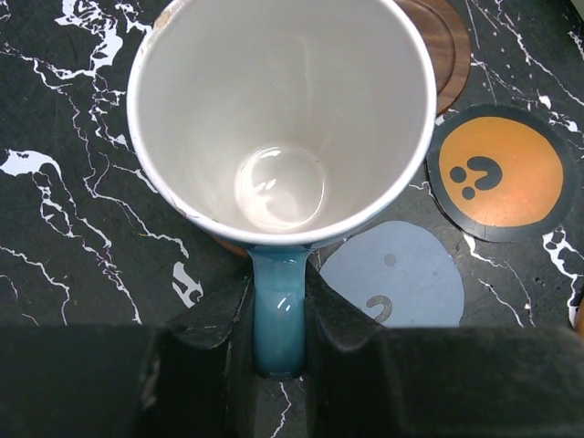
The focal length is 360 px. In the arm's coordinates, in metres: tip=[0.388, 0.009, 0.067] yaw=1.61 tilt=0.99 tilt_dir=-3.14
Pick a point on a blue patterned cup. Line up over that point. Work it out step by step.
Blue patterned cup: at (280, 114)
Spot straight below the gripper: (280, 266)
Gap right in the picture ~ -0.001 m
Gap up in the picture ~ 0.063 m
Picture right, in the arm's axes = (cos(yaw), sin(yaw)) = (cos(1.61), sin(1.61)) = (-0.039, 0.999)
Picture up, in the arm's axes = (-sin(yaw), cos(yaw)) = (-0.999, -0.039)
Move = gap right * picture right + gap up * picture up = -0.001 * (-0.039, 0.999) + 0.063 * (-0.999, -0.039) = (-0.063, -0.003) m
Goal = tip + move = (0.388, 0.009) + (-0.063, -0.003) = (0.325, 0.006) m
Distance to move = sqrt((-0.063)**2 + (-0.003)**2) = 0.063 m
Lined up before moving (within 0.02 m)? 0.063 >= 0.02, so no
